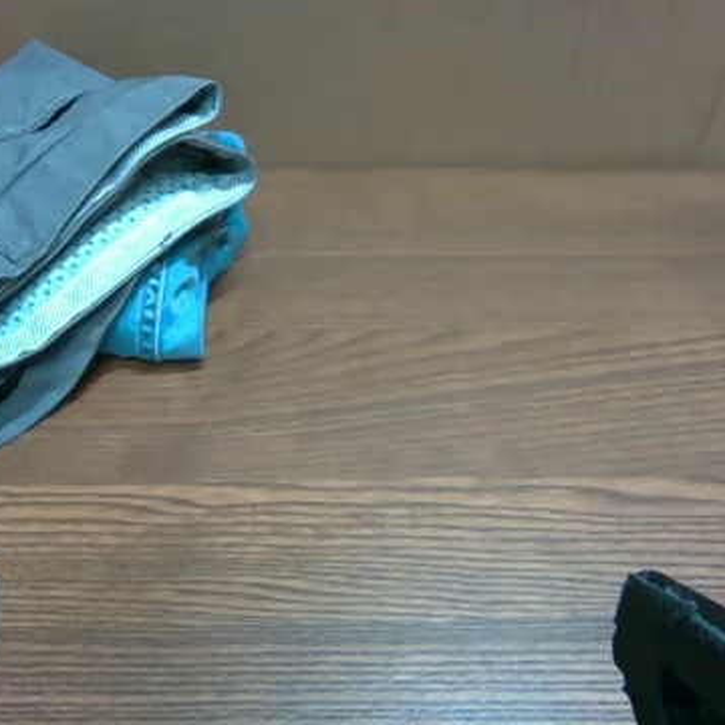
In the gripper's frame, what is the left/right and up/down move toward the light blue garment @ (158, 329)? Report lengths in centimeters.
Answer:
8.3 cm left; 6.8 cm down
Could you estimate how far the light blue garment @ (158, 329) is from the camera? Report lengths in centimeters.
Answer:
35.7 cm
